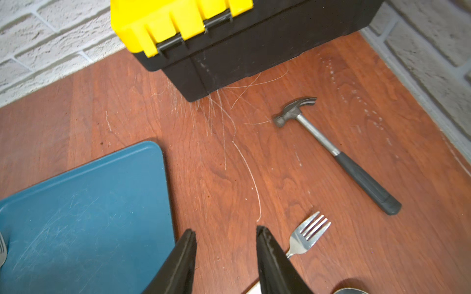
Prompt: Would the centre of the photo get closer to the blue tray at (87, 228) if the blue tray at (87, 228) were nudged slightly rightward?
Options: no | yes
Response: yes

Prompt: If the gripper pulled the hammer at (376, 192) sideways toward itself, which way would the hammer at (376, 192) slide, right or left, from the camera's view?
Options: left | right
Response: left

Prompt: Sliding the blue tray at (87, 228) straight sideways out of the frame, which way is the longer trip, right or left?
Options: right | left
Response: right

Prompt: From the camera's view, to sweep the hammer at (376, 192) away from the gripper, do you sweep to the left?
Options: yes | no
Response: no

